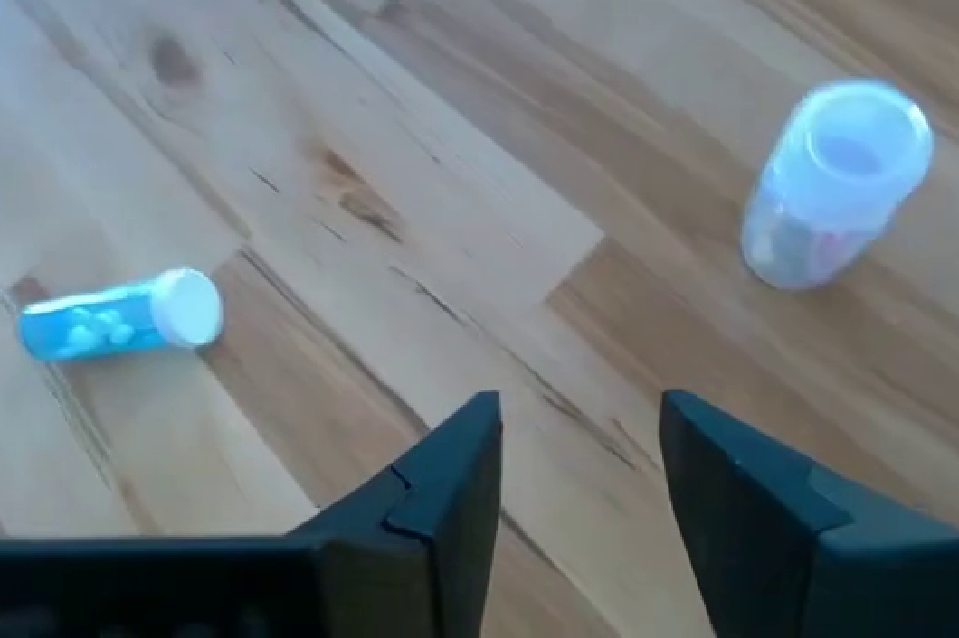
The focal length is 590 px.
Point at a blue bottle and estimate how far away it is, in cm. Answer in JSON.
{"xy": [120, 319], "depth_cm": 20.3}
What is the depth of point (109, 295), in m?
0.207
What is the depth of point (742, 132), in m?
0.207
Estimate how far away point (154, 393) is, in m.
0.212
